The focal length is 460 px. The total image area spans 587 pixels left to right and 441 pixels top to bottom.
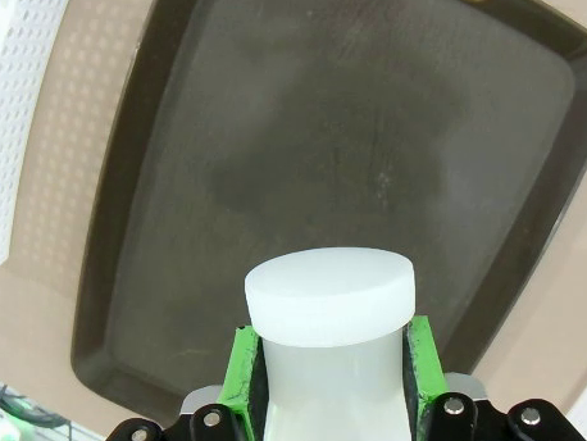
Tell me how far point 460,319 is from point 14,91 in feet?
1.162

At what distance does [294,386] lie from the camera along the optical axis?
0.127 metres

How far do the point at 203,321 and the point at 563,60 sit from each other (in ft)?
1.041

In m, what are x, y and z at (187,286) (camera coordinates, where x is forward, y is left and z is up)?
(0.336, 0.079, -0.048)

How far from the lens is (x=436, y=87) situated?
27.7 cm

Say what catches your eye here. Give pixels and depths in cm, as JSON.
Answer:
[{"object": "tray", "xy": [341, 158], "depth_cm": 29.7}]

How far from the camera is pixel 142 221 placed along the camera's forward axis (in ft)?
1.068

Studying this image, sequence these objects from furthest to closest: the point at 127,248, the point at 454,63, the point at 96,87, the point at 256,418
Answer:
the point at 127,248 > the point at 96,87 > the point at 454,63 > the point at 256,418

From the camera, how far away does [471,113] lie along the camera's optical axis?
27.9 centimetres

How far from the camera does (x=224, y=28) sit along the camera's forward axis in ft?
0.927

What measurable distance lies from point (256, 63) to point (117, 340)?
0.243 m

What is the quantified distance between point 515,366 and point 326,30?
28.9cm

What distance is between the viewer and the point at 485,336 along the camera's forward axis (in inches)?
11.63

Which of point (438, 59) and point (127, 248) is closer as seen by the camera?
point (438, 59)

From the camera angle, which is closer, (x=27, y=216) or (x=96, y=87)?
(x=96, y=87)

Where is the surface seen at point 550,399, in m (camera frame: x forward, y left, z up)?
(0.335, -0.219, -0.152)

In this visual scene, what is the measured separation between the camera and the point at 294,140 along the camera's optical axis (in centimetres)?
29.8

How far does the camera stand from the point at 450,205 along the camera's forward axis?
0.297m
